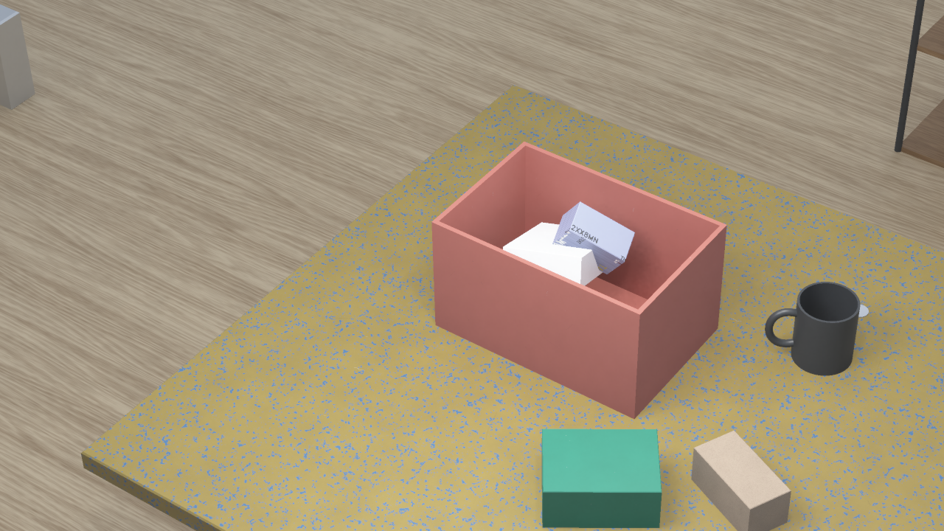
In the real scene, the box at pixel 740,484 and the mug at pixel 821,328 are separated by 0.27 m, point to point.
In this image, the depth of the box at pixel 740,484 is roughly 2.25 m.
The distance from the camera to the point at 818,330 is 2.42 m.
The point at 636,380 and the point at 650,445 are 0.11 m apart.
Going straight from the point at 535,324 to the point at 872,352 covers 0.43 m.
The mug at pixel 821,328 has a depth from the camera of 2.42 m.
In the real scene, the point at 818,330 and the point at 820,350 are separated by 0.03 m, point to point.
